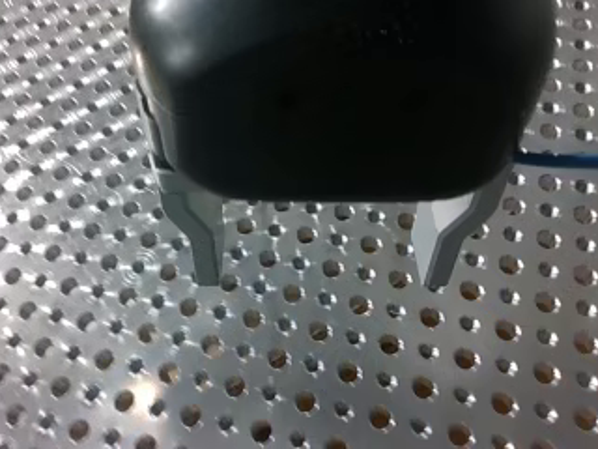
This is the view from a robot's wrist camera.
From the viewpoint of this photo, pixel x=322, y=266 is 24 centimetres away.
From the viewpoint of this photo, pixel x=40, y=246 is 26 centimetres away.
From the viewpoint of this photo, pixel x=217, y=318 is 24 centimetres away.
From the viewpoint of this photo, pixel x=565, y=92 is 28 centimetres away.
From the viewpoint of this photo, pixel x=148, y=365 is 23 centimetres away.
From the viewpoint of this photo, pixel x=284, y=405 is 22 centimetres away.
